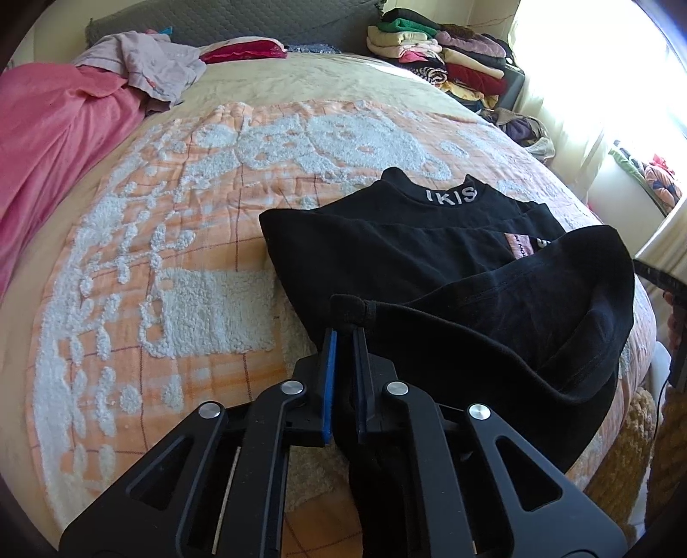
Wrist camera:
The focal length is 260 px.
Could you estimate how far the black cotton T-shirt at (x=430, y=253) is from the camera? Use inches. 8.1 inches
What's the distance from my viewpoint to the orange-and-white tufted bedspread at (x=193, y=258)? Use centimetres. 19.0 centimetres
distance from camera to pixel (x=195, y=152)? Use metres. 0.294 metres
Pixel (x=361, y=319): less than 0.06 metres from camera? no
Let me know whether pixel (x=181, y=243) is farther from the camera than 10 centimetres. yes
